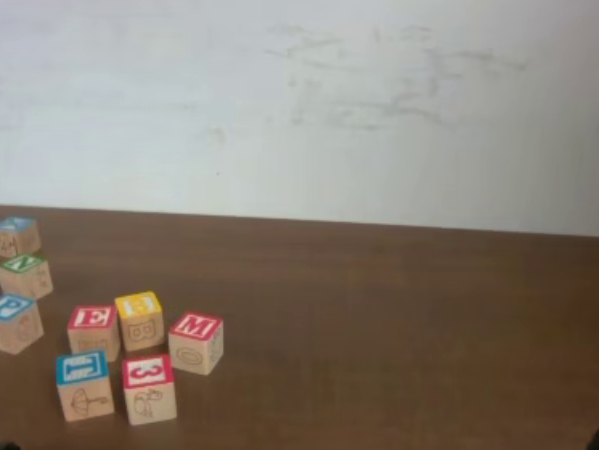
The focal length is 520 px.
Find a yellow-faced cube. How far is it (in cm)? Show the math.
Location: (138, 309)
Edge pixels: (136, 295), (146, 347)
Apparent span = √((146 - 136)² + (347 - 295)²) = 53 px
Actual span ≈ 4.0 cm
Distance from the camera = focal length × actual span / apparent span = 520 × 4.0 / 53 = 39.2 cm
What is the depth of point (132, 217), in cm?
61.3
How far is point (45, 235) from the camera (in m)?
0.56
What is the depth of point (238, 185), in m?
0.61
